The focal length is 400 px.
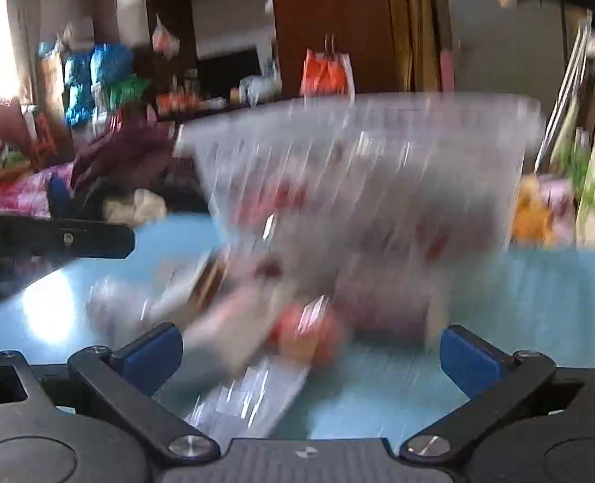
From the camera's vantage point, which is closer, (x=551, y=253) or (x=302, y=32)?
(x=551, y=253)

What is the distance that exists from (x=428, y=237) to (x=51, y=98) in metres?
3.937

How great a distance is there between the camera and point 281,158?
0.271 metres

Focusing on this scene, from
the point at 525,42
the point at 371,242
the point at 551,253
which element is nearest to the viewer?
the point at 371,242

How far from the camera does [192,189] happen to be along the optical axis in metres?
1.335

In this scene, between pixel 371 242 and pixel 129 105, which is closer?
pixel 371 242

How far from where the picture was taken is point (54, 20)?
9.837 feet

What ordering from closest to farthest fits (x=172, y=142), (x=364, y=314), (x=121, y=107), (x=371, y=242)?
1. (x=364, y=314)
2. (x=371, y=242)
3. (x=172, y=142)
4. (x=121, y=107)

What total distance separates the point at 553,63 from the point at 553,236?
195.2 cm

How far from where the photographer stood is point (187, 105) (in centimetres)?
302.8

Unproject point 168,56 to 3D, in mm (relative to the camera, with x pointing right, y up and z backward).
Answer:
(-1106, 1554, -3061)

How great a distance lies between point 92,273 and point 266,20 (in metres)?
3.009

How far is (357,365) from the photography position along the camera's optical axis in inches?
8.84

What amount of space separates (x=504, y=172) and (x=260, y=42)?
3150 mm

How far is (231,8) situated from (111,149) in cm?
223.6

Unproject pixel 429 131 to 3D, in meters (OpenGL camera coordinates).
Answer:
(0.069, 0.058, -0.200)

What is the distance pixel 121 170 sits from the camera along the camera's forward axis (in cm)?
133.3

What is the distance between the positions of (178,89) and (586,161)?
3158 millimetres

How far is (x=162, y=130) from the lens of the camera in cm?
154.8

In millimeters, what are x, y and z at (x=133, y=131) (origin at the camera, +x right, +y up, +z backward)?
(-641, 422, -1449)

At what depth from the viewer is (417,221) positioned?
0.238m

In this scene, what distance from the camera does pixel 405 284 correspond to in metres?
0.224

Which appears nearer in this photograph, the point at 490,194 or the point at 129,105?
the point at 490,194
